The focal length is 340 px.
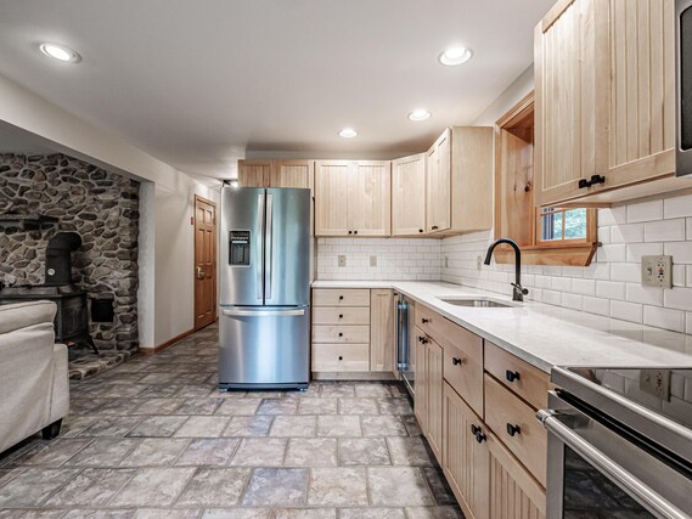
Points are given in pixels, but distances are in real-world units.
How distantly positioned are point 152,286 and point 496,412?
4.22m

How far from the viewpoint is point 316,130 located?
322 centimetres

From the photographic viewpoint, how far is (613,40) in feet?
3.36

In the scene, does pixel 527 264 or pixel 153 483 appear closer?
pixel 153 483

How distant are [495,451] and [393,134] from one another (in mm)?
2884

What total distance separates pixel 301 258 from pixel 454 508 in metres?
2.09

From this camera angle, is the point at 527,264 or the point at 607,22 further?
the point at 527,264

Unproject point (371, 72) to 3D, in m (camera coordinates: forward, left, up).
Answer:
(2.22, -0.17, 1.22)

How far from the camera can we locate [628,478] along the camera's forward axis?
56 cm

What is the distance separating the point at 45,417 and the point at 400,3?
308 cm

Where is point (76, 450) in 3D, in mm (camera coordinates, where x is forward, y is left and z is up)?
(2118, 1645, -1164)

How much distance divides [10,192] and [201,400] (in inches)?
144

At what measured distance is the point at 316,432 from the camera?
232 centimetres

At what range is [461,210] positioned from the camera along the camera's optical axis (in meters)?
2.64

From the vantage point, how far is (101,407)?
2.72 m

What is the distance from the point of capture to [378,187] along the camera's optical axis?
3544 mm

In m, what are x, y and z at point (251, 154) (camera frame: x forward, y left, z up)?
(3.94, 1.09, 1.20)

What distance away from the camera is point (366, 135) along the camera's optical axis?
11.0 feet

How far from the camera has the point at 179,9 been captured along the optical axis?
1679 mm

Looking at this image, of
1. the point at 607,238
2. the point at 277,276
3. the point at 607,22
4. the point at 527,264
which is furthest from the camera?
the point at 277,276

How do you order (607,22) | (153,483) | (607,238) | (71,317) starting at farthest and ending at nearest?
1. (71,317)
2. (153,483)
3. (607,238)
4. (607,22)

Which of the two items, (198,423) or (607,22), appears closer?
(607,22)

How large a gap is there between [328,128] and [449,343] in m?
2.31
